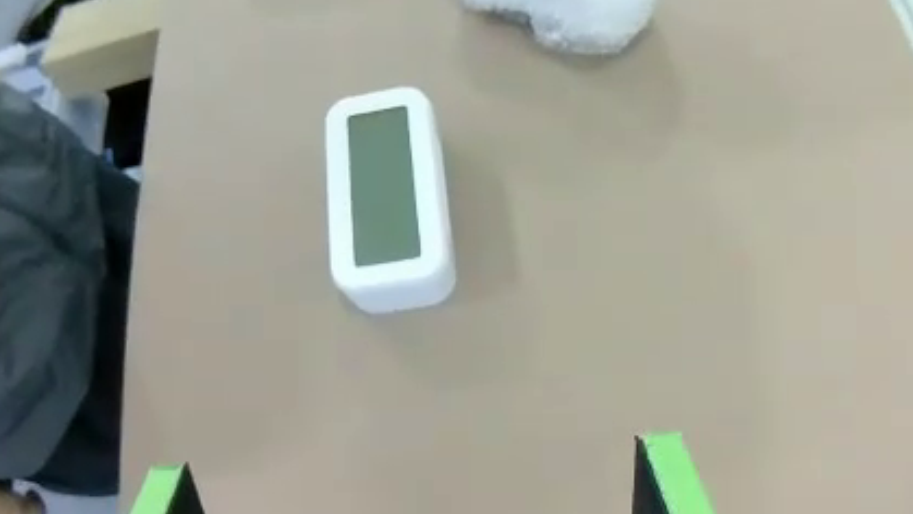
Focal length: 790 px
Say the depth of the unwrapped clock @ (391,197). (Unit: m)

0.478 metres.

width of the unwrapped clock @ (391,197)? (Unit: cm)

7.1 centimetres.

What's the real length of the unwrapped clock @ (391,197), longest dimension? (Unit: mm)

141 millimetres.

